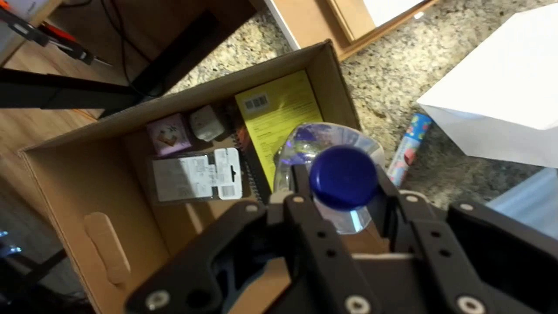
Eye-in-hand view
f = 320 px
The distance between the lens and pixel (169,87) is 141.9cm.
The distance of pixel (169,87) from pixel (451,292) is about 148.9cm.
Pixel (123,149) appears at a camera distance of 61.1cm.
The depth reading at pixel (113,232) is 43.8cm.
